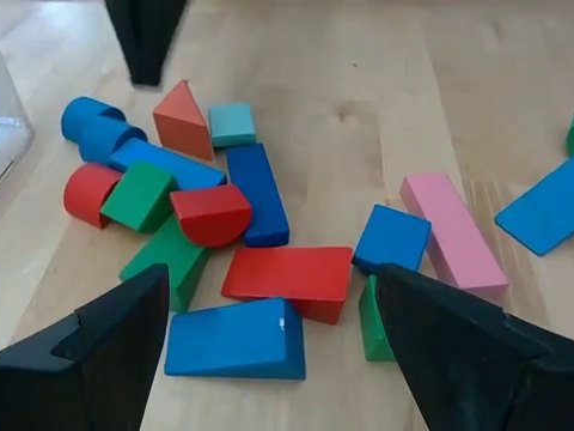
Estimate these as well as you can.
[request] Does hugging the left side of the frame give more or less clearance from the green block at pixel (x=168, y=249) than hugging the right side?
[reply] less
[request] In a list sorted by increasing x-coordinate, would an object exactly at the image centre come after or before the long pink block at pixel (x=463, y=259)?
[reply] before
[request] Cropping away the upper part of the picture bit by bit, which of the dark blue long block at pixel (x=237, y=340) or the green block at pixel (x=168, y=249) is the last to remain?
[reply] the dark blue long block
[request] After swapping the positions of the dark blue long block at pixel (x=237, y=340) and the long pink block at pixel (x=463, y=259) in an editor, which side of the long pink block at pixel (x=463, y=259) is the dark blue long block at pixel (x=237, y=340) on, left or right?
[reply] right
